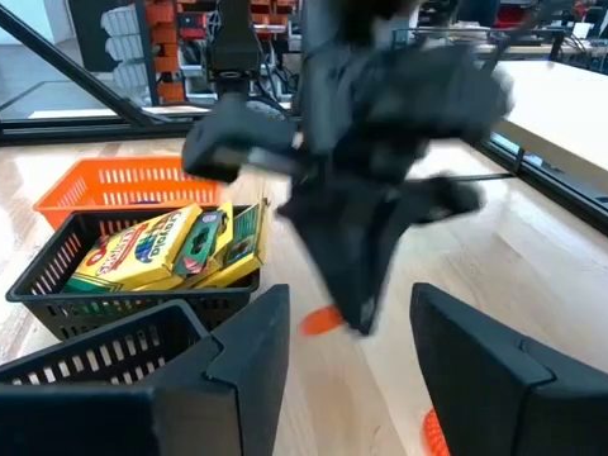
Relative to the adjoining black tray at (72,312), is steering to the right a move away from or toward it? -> Away from
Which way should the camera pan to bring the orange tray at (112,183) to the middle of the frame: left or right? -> Left
